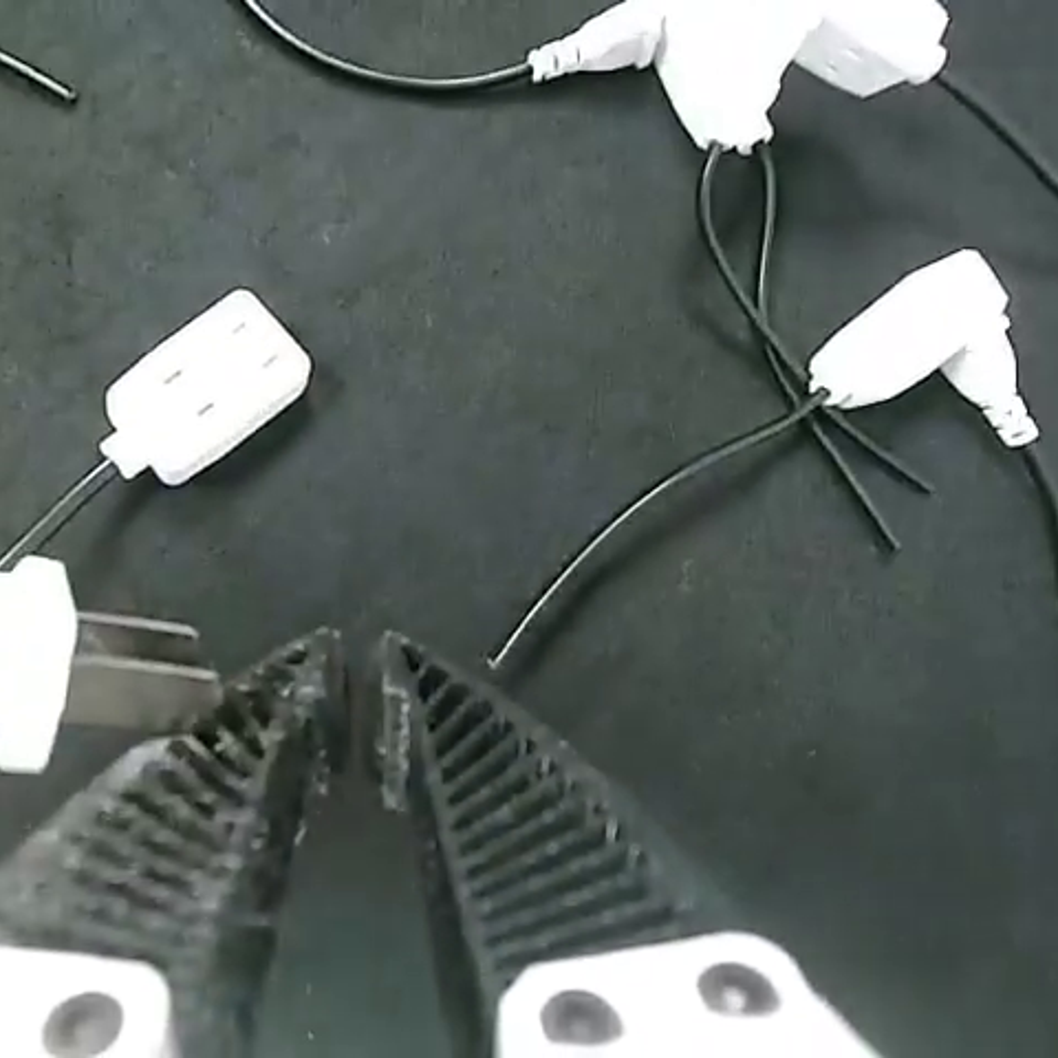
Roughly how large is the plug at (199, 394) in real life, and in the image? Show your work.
Real size ≈ 5.7 cm
Endpoints: (112, 462), (284, 328)
Apparent size = sqrt((284 - 112)^2 + (462 - 328)^2) = 218 px
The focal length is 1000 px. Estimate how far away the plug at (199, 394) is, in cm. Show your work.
Depth = focal length * real size / apparent size = 1000 * 5.7 / 218 = 26.1 cm
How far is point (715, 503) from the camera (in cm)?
29.2
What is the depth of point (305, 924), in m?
0.26
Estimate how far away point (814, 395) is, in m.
0.29
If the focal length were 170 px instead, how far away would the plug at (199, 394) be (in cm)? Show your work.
Depth = focal length * real size / apparent size = 170 * 5.7 / 218 = 4.4 cm
